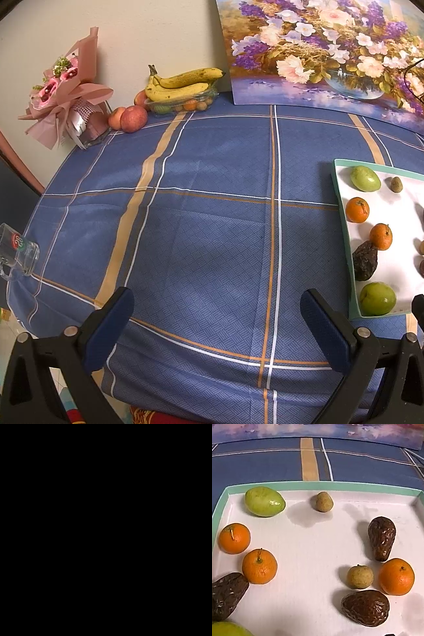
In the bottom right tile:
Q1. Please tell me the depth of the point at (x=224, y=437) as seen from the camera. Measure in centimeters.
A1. 44.2 centimeters from the camera.

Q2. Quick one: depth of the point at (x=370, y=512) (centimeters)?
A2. 30.4 centimeters or so.

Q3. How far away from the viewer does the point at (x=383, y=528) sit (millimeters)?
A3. Looks like 245 millimeters.

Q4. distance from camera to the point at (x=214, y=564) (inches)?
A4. About 8.6 inches from the camera.

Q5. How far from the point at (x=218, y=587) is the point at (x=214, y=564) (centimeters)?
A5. Around 4.7 centimeters.

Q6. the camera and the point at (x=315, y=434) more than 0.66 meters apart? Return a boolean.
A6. false

